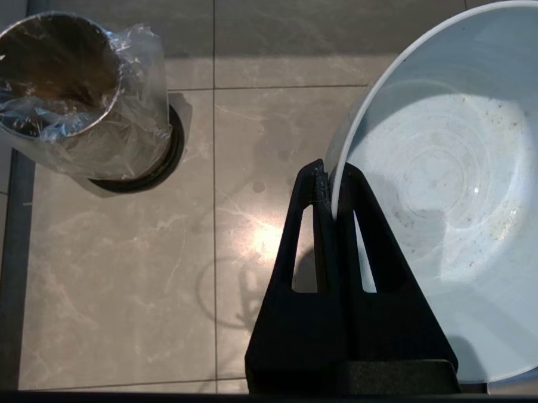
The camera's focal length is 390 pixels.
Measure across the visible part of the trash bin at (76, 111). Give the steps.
Real size ~ 22.5 cm
Edge pixels: (67, 174), (91, 21)
Size in the image = sqrt((91 - 67)**2 + (174 - 21)**2) = 155 px
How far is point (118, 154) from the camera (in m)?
0.596
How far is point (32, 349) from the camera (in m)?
0.732
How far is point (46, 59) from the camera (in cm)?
58.4
